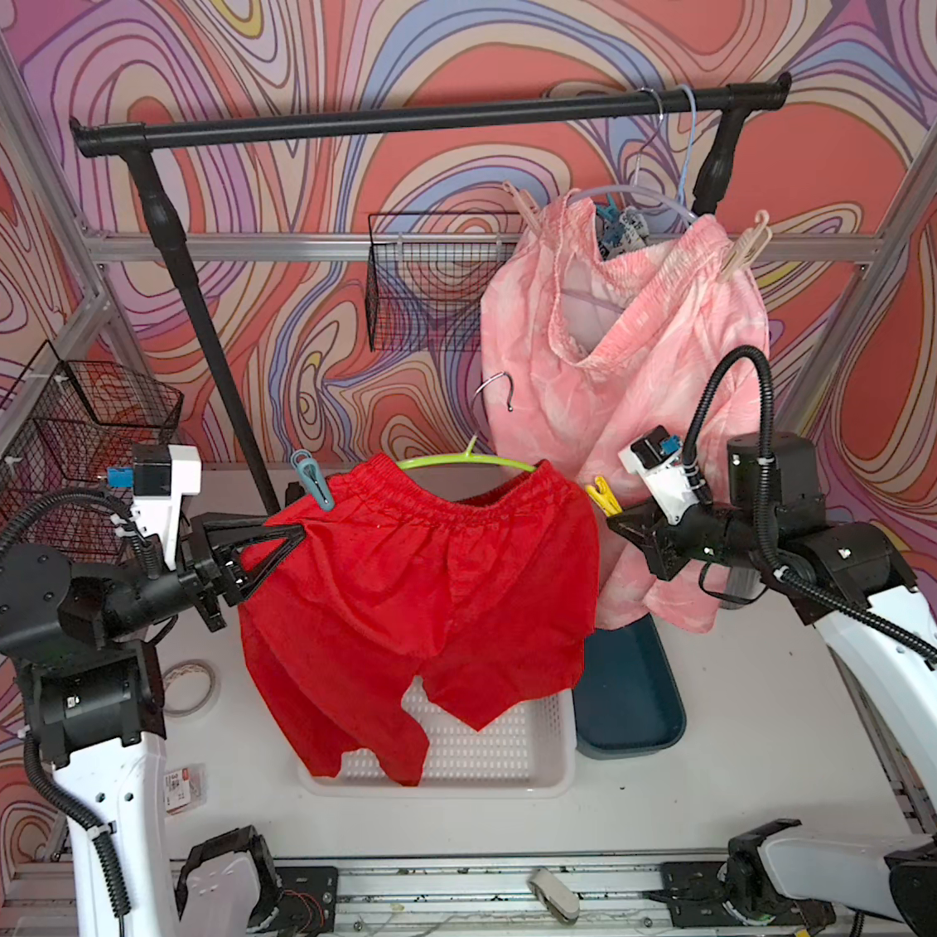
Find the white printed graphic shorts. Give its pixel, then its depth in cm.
(627, 232), 75.7 cm
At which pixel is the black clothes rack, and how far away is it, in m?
(730, 102), 0.584 m
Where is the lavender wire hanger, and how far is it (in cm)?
(662, 95), 57.1 cm
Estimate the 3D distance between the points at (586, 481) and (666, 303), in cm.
20.9
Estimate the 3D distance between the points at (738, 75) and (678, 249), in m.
0.399
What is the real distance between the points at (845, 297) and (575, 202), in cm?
57.4
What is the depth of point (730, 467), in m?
0.534
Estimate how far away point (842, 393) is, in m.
1.035
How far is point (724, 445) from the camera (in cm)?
53.9
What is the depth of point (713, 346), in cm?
56.3
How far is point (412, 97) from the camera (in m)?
0.791
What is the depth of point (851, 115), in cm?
80.3
